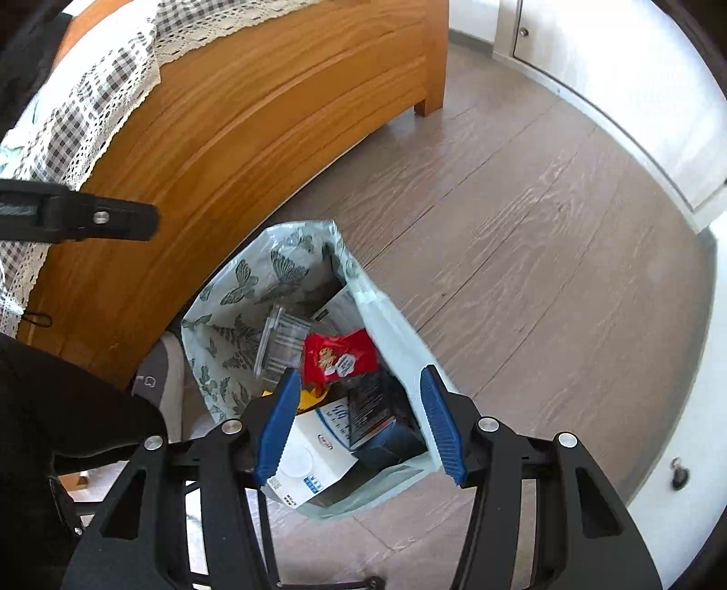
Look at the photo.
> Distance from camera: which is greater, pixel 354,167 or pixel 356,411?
In this photo, of pixel 354,167 and pixel 356,411, the more distant one is pixel 354,167.
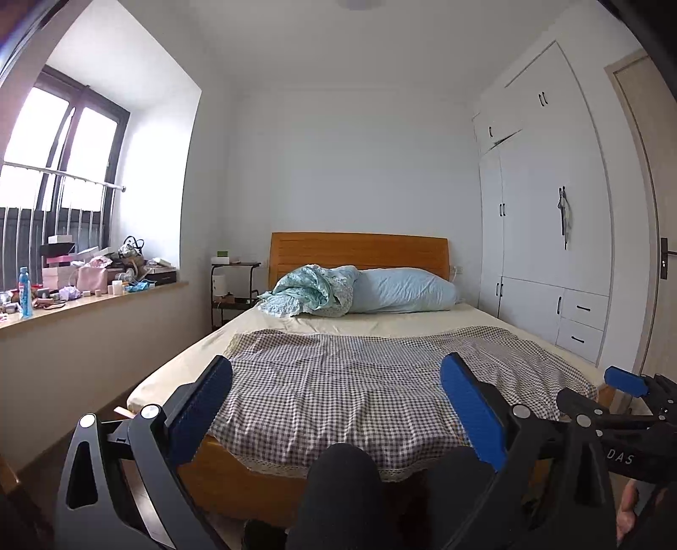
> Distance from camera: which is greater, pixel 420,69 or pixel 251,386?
In this photo, of pixel 420,69 and pixel 251,386, the more distant one is pixel 420,69.
